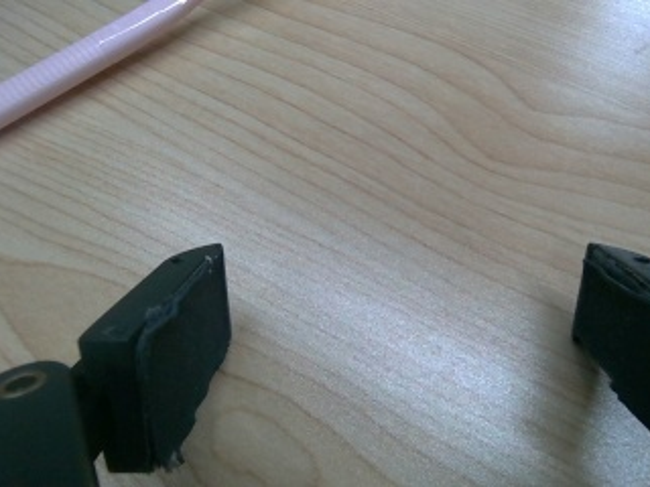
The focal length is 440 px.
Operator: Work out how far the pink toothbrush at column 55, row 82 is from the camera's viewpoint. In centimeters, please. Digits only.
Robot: 14.3
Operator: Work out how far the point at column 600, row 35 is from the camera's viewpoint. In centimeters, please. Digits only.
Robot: 14.6
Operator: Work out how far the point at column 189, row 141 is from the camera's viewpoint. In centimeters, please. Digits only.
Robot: 13.6
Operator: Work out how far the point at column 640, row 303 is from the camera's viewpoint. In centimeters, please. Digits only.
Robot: 6.6
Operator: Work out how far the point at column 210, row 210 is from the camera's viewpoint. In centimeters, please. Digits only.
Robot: 12.4
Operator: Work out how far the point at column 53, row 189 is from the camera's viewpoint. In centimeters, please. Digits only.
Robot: 13.1
